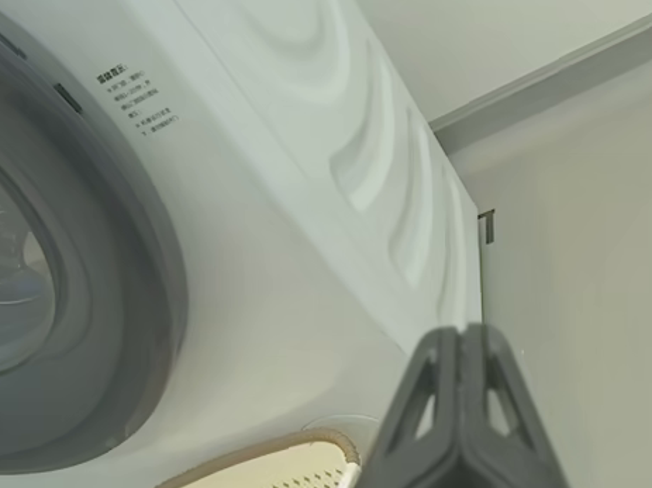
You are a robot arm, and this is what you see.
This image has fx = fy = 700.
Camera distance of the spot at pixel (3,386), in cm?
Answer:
approx. 62.9 centimeters
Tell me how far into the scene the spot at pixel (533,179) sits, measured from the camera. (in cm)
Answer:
approx. 97.1 centimeters
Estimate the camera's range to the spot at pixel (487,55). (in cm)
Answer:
approx. 104.5 centimeters
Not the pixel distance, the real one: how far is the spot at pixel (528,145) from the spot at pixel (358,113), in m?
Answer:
approx. 0.487 meters
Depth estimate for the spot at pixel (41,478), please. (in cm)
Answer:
approx. 72.3 centimeters
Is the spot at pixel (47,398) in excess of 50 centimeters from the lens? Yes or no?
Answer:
yes
